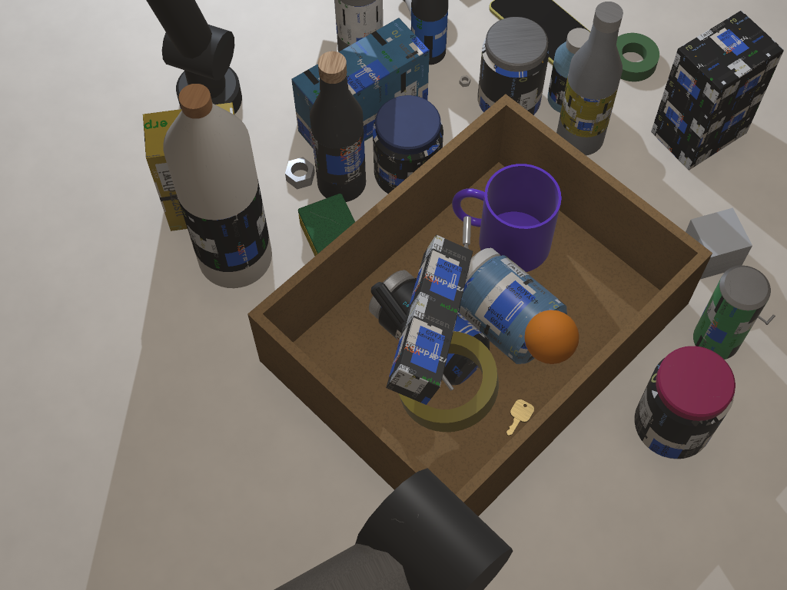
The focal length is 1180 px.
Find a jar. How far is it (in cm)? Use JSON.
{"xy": [504, 302], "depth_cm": 127.5}
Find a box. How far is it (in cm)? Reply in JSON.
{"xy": [715, 89], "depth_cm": 131.5}
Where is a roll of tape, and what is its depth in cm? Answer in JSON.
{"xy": [474, 406], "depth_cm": 120.2}
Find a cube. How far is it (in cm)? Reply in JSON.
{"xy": [721, 240], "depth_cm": 134.5}
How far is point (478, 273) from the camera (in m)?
1.290
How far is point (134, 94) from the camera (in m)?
1.511
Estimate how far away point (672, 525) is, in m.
1.247
